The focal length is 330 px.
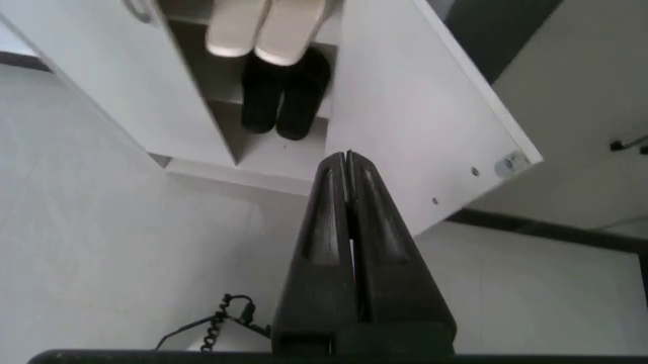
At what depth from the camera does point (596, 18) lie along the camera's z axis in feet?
1.097

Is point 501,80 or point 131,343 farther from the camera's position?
point 131,343

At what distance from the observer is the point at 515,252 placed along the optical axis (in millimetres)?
1024

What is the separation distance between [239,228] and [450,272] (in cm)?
65.1

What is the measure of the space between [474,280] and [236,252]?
2.348 feet

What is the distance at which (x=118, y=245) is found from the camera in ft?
3.200

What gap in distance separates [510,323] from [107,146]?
4.475 ft

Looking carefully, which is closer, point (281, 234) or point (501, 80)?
point (501, 80)

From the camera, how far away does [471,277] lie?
98.6 cm

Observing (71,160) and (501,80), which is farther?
(71,160)

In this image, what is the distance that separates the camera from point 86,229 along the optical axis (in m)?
0.988

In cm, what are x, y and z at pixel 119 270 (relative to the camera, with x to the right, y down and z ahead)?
(-58.4, 26.1, 95.5)

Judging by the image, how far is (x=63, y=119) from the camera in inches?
43.55

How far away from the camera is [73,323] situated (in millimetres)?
912

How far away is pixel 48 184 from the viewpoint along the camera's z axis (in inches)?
40.78

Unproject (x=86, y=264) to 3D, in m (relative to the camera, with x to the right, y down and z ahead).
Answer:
(-0.683, 0.244, 0.956)

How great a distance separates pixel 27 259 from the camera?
95.8cm

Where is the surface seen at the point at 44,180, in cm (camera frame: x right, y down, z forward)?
(-87.8, -0.1, 104.1)

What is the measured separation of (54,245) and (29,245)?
0.070 meters

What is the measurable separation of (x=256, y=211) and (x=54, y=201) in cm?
62.8

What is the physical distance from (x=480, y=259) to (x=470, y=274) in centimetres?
6.0
